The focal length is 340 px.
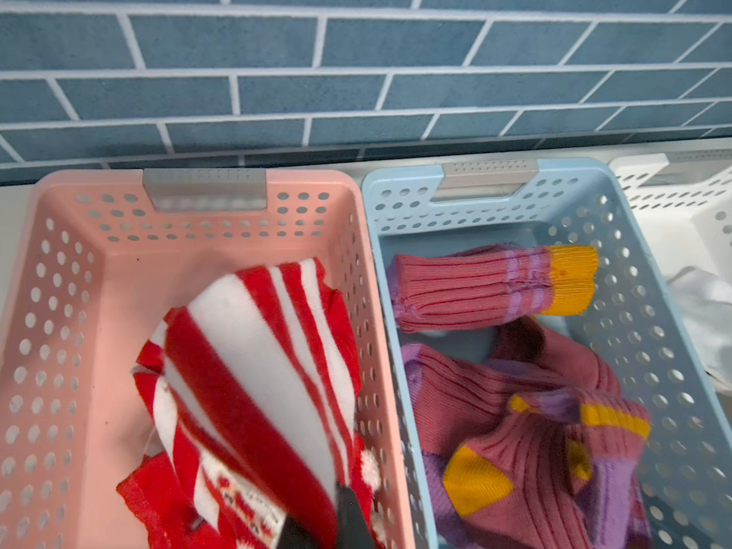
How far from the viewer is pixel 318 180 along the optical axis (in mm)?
239

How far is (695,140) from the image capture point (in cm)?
50.6

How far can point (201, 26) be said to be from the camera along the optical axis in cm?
21.4

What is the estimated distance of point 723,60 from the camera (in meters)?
0.387

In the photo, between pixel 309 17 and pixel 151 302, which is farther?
pixel 151 302

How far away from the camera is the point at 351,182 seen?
246mm

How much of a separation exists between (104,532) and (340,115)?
0.349m

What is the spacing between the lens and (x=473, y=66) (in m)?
0.307

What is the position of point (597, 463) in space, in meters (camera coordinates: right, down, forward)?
(0.115, 0.090, 0.189)

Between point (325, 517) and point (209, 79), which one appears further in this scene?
point (209, 79)

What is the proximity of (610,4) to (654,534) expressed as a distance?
14.49 inches

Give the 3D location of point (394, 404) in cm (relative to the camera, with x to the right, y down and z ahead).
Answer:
(1.4, 7.1, 20.0)

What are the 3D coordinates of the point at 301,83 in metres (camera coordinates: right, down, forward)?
(-0.053, -0.140, 0.273)

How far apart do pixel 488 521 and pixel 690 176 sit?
336 mm

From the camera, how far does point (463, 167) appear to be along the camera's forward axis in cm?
27.2

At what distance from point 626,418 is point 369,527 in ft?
0.530

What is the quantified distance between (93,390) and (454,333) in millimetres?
292

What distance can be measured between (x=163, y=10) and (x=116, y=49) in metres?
0.043

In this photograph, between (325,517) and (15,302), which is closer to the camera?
(325,517)

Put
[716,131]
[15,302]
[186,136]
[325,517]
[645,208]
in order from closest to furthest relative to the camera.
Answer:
[325,517] → [15,302] → [186,136] → [645,208] → [716,131]

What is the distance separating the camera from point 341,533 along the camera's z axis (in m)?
0.069

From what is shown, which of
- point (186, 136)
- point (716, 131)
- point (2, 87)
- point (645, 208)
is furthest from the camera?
point (716, 131)

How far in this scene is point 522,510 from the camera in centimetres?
24.6
